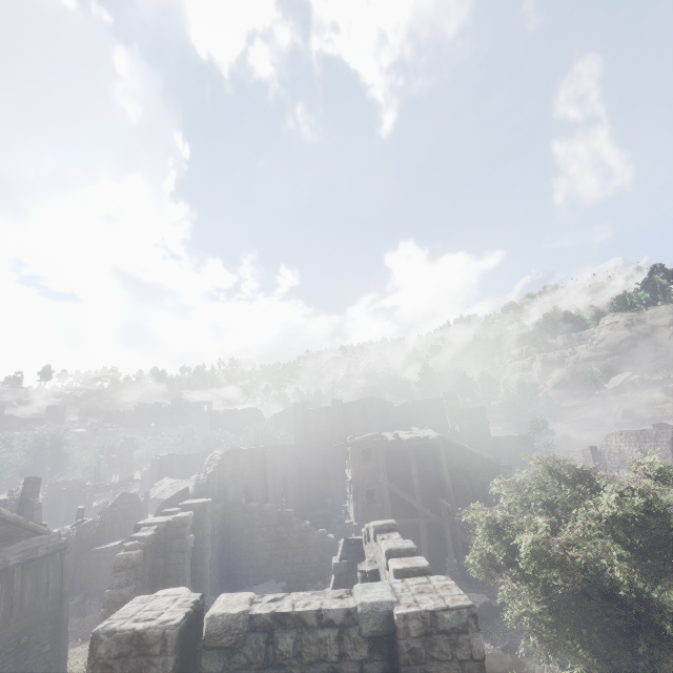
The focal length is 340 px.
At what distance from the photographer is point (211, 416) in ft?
229

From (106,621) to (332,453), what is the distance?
36160mm

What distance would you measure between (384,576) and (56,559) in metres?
15.2

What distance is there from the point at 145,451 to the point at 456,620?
86934mm

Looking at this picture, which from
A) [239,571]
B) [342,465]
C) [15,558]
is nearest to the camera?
[15,558]

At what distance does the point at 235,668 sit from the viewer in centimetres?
528

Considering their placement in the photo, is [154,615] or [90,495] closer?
[154,615]

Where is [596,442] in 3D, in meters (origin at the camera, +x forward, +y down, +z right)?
(64.00, 20.10, 49.50)

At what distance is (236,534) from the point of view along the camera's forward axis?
2275cm

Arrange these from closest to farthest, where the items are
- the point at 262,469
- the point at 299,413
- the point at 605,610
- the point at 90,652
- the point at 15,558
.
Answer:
the point at 90,652 < the point at 605,610 < the point at 15,558 < the point at 262,469 < the point at 299,413

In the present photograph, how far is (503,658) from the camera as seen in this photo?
14.7 meters

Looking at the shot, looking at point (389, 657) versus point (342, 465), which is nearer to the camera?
point (389, 657)

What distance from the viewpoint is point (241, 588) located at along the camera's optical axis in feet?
71.4

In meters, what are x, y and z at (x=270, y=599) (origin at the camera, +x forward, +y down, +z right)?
(5.99, 4.69, -1.17)

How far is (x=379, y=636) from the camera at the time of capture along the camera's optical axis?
5410 mm

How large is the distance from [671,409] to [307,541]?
76.6 metres

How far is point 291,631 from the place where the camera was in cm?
545

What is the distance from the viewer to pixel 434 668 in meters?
5.07

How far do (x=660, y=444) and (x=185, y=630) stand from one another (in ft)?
156

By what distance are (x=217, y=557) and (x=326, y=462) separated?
1990 cm

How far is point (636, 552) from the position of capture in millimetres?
9250

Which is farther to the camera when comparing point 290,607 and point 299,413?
point 299,413

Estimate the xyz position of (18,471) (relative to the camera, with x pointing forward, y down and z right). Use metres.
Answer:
(53.34, 21.42, -50.43)
